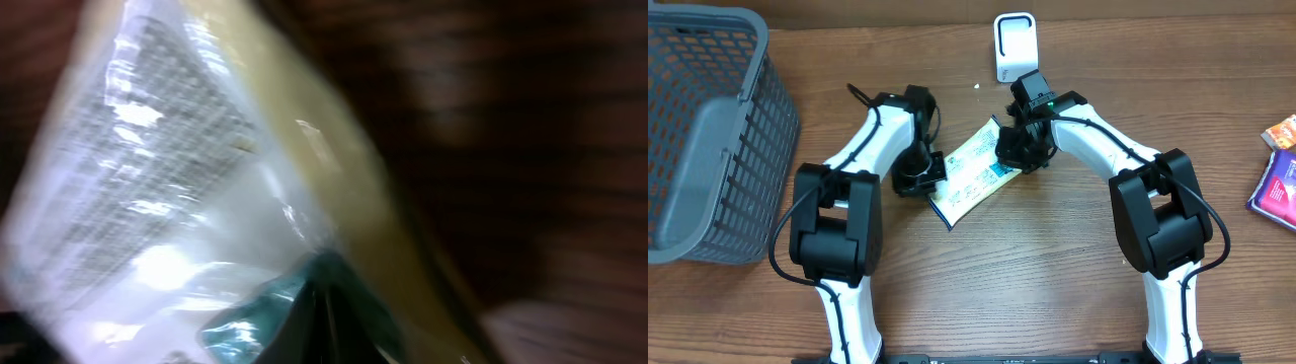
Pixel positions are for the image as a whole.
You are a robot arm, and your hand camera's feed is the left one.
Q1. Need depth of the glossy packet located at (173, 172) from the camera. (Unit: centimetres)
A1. The depth is 12.0 centimetres.

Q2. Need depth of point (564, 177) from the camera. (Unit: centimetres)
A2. The depth is 7.0 centimetres.

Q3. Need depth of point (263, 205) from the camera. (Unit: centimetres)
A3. The depth is 10.7 centimetres.

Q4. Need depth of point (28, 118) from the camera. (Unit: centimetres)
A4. The depth is 15.6 centimetres.

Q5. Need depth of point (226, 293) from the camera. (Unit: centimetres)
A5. The depth is 12.7 centimetres.

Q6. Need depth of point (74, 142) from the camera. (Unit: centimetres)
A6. The depth is 14.1 centimetres.

